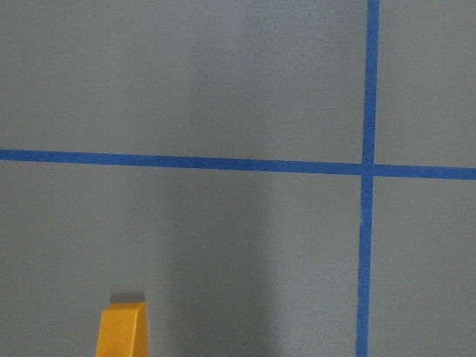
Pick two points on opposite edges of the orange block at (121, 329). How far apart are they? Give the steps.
Actual size ~ 3.9 cm
Edges: (100, 329), (147, 329)
Size in the image = 147 - 100 = 47 px
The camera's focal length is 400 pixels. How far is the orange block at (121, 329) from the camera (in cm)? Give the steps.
Depth = focal length * actual size / size in the image = 400 * 3.9 / 47 = 33.2 cm
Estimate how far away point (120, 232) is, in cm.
36.1
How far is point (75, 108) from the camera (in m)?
0.369
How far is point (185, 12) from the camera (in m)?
0.364
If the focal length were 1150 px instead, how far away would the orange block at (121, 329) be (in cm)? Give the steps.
Depth = focal length * actual size / size in the image = 1150 * 3.9 / 47 = 95.4 cm
